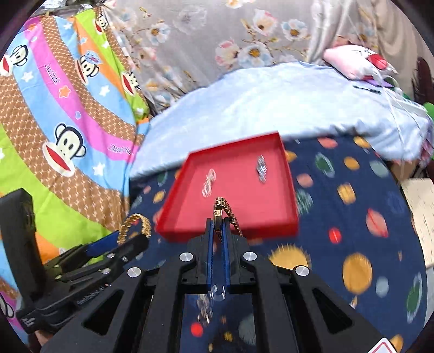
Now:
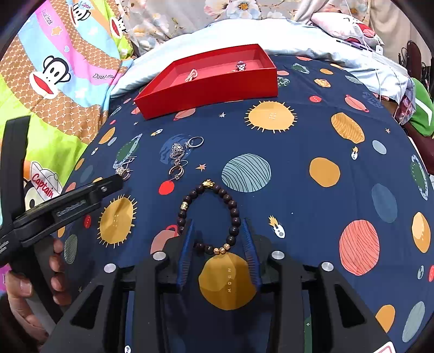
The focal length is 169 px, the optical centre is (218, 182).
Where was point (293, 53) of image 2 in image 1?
[316, 136]
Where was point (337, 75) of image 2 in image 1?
[362, 167]
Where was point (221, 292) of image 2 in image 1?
out of view
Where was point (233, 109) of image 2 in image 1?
hidden
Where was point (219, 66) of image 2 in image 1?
[238, 160]
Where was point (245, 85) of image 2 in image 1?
[265, 232]
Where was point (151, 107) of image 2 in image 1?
[173, 237]
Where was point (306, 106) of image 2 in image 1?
[324, 249]
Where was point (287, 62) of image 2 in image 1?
[311, 152]
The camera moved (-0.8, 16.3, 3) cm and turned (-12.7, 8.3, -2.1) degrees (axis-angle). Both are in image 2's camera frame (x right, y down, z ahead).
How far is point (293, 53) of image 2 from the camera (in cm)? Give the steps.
Same point in image 1: (316, 136)
Lens distortion: too large to triangulate
Estimated depth ~ 32.1 cm
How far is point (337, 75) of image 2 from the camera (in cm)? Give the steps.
Same point in image 1: (362, 167)
Lens distortion: too large to triangulate
Estimated depth ~ 24.9 cm
